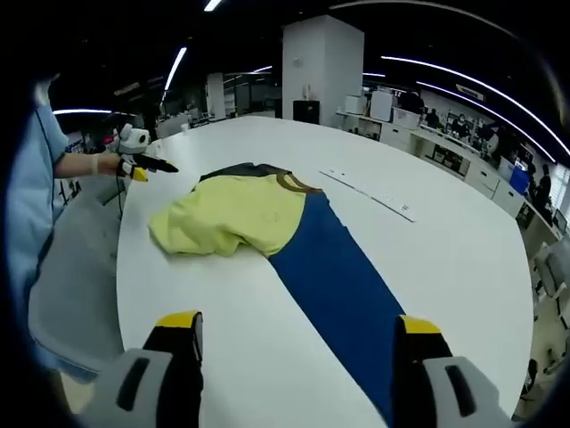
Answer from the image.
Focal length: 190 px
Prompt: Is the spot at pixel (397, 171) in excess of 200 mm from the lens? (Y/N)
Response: Y

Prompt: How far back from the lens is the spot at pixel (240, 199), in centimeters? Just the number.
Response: 39.8

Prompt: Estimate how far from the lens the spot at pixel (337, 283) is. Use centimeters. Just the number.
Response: 24.5

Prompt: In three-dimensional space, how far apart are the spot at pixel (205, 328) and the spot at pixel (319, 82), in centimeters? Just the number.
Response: 301.9

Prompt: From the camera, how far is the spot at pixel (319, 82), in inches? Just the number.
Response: 84.4

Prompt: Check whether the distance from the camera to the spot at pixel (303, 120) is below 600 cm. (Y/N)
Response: Y

